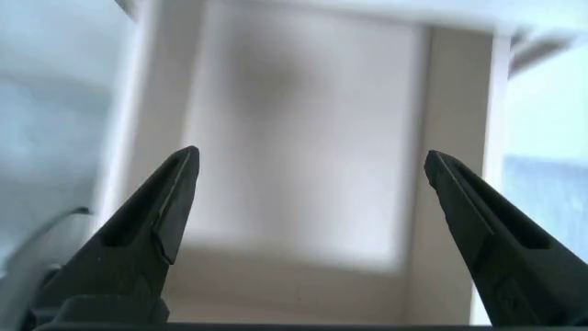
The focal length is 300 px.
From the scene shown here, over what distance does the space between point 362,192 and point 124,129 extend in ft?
0.902

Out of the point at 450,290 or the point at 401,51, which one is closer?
the point at 450,290

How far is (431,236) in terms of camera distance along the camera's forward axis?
1.079 feet

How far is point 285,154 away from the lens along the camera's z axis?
15.31 inches

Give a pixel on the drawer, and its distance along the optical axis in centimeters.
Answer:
(303, 211), 38.8 centimeters

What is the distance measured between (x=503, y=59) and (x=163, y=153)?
0.337m

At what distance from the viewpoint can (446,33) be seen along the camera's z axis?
0.351 m

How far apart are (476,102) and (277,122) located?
22.2 centimetres

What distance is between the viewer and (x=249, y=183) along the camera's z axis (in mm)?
390

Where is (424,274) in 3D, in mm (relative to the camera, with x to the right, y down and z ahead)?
(148, 123, 335)

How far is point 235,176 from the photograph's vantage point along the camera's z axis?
0.390m

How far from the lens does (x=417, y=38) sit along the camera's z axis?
40.0cm

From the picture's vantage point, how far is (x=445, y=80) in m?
0.343

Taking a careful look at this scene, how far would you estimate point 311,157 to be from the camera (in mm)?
388

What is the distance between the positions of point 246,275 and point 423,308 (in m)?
0.213

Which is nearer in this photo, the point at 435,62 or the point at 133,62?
the point at 133,62

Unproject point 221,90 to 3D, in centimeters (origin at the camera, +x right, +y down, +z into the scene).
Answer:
(-9.2, -9.6, 39.2)
